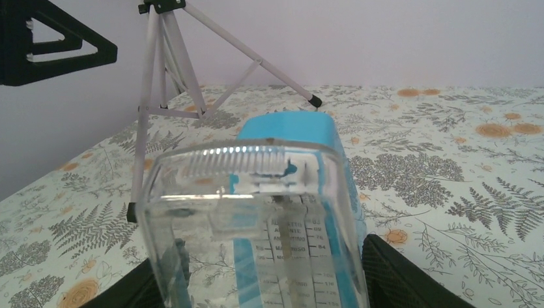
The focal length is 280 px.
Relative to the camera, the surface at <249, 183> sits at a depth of 6 centimetres.
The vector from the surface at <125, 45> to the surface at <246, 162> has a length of 80 centimetres.
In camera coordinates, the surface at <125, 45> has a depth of 71 centimetres.
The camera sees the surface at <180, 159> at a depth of 6 centimetres.
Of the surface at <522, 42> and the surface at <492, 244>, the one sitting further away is the surface at <522, 42>.
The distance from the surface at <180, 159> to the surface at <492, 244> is 31 centimetres.
